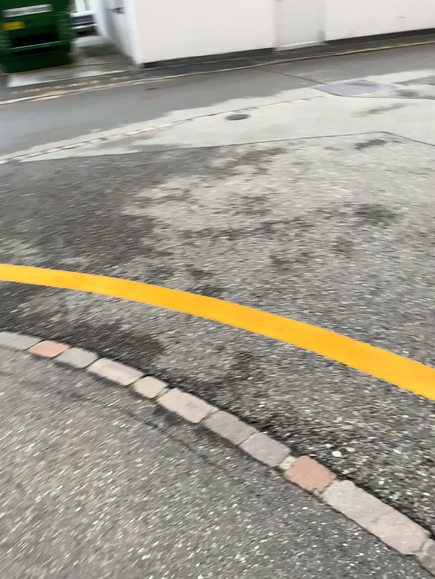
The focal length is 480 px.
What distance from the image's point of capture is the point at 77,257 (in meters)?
2.95

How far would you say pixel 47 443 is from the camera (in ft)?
5.42

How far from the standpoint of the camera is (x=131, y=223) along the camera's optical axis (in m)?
3.33

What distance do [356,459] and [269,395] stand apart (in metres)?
0.39

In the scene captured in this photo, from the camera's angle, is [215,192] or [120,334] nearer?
[120,334]

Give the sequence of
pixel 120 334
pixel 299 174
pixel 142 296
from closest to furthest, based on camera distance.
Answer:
pixel 120 334 → pixel 142 296 → pixel 299 174

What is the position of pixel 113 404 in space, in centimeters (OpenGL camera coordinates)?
(-38, -45, -178)

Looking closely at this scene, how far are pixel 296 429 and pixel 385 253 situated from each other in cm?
135

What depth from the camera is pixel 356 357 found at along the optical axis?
1895mm

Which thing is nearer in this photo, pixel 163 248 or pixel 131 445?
pixel 131 445

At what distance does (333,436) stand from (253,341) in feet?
1.94

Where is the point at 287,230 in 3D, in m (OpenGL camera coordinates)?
(0.44, 0.33, -2.97)

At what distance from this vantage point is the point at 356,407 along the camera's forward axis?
1686 mm

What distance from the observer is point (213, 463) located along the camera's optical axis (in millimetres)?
1507

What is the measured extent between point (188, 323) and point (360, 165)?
2.41 meters

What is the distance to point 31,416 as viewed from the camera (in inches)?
69.6

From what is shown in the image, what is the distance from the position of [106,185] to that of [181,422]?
9.50 ft

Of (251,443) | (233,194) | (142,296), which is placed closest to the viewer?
(251,443)

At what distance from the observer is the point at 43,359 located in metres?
2.06

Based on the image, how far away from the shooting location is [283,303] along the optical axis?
7.49 feet

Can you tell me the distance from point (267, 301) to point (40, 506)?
4.29 ft

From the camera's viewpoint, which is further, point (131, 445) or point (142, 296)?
point (142, 296)

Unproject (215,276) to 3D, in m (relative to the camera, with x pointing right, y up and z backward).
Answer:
(-0.01, 0.04, -2.58)
